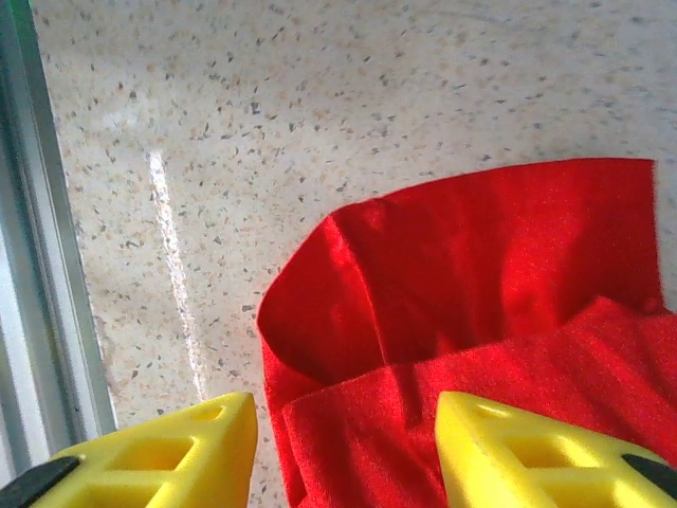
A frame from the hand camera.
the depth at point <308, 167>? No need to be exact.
7 in

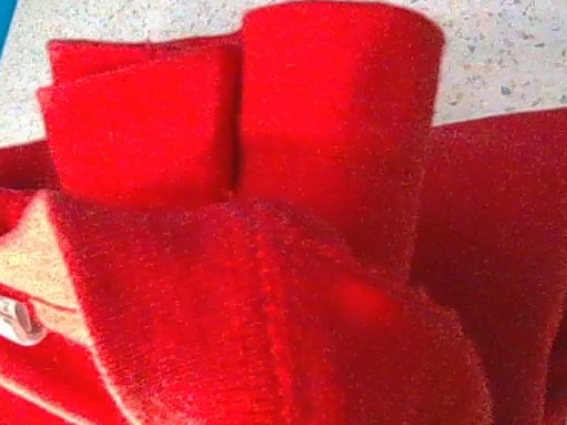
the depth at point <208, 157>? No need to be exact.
4 in

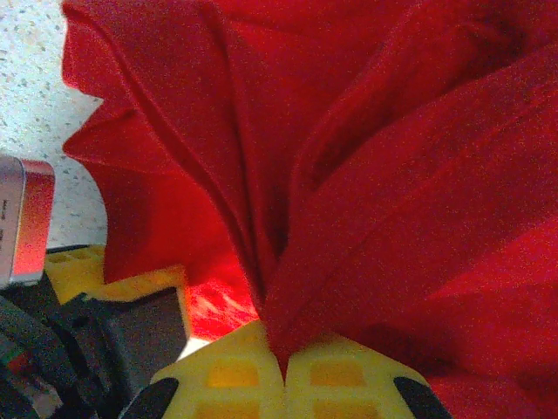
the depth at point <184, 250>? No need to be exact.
8 in

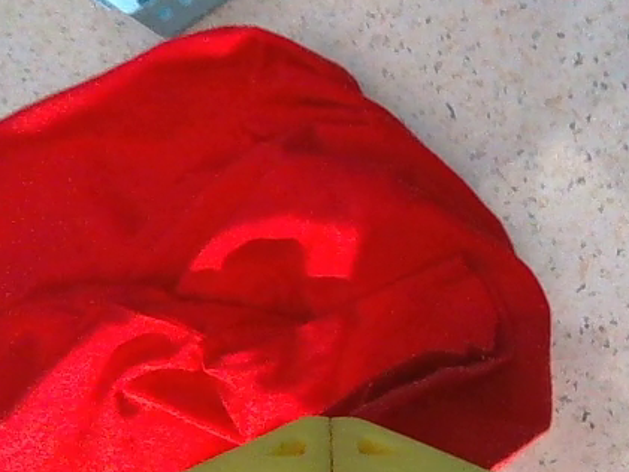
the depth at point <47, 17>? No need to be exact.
15 in

